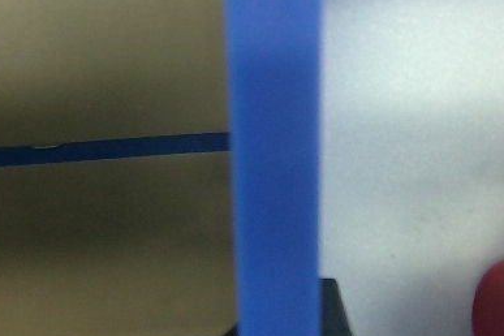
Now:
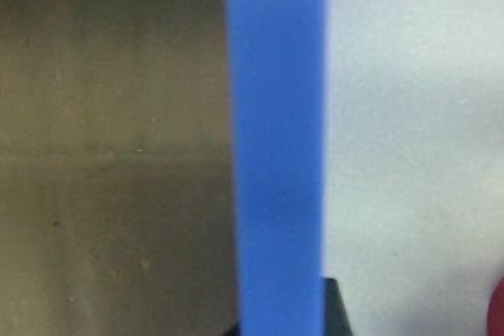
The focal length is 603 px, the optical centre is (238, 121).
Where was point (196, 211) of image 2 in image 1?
out of view
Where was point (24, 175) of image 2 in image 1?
out of view
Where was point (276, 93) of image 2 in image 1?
moved
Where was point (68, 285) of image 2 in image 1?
out of view
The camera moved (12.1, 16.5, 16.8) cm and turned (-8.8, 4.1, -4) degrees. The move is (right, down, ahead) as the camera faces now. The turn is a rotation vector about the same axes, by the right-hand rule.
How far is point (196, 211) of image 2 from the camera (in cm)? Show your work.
Match in image 1: out of view, so can't triangulate
Depth by eye ≈ 23.3 cm
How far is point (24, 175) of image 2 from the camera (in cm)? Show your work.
Match in image 1: out of view, so can't triangulate
Depth by eye ≈ 22.3 cm
